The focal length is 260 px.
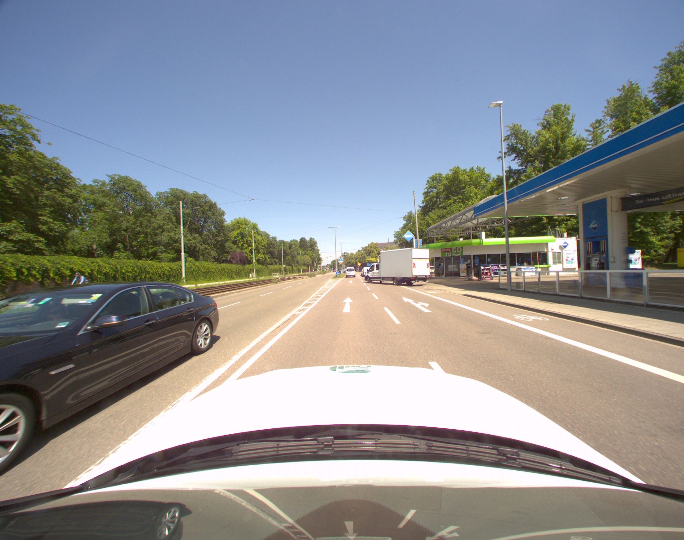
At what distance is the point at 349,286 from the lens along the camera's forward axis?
22.9 metres

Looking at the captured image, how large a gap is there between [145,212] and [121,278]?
54.0 ft

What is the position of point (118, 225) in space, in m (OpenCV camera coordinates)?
(-30.03, -5.59, 33.63)

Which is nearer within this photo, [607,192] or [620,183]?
[620,183]

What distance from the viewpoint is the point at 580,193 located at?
12448mm

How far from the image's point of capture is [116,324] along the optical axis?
2998 millimetres

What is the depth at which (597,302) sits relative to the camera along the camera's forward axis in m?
8.89

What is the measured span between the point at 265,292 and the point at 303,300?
7713 millimetres

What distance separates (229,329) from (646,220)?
38.9 meters

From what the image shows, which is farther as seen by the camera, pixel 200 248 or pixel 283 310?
pixel 200 248

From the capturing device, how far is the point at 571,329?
6.06 m

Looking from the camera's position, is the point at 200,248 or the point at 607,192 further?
the point at 200,248

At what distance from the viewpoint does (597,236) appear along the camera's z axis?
1293cm

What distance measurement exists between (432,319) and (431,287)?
13.4 meters

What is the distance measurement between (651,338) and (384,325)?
5517mm

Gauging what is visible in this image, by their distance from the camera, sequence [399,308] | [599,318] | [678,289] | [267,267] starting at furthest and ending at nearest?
[267,267] > [678,289] > [399,308] > [599,318]

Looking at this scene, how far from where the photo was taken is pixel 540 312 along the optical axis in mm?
8489

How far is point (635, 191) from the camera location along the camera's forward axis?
12.6 metres

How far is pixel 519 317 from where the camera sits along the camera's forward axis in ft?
25.2

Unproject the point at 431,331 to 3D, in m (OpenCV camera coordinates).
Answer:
(2.08, 1.52, 6.32)

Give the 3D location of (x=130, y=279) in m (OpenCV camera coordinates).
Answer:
(-20.74, 1.05, 24.54)

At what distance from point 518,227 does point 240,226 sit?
57106 millimetres

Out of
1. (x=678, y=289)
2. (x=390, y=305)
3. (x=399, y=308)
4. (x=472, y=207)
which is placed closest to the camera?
(x=399, y=308)
